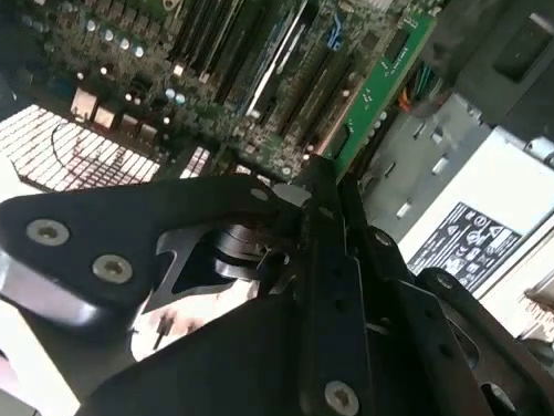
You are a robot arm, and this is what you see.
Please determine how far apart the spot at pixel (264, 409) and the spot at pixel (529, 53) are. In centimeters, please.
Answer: About 23.8cm
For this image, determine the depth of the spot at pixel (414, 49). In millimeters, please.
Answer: About 150mm
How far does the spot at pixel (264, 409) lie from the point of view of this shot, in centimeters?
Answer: About 6.6cm
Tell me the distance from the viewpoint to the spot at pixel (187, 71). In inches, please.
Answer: About 14.3in
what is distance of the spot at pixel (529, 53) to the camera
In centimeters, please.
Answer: About 22.6cm
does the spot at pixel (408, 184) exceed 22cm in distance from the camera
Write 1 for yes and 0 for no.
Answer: 1
